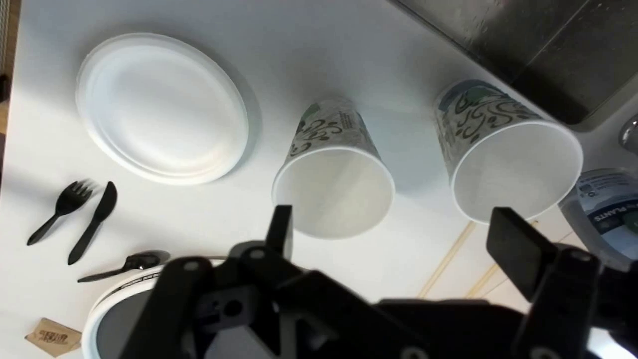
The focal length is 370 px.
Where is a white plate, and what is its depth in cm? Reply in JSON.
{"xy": [162, 110], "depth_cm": 34.5}
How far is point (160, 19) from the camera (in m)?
0.30
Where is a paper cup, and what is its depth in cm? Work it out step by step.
Location: (512, 153)
Endpoints: (464, 214), (525, 107)
Span in pixels = sqrt((525 - 464)**2 + (214 - 107)**2) = 123 px
Real span ~ 8.5 cm
Depth = focal length * real span / span in pixels = 370 * 8.5 / 123 = 25.6 cm
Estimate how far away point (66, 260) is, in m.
0.47
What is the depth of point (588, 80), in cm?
38.6
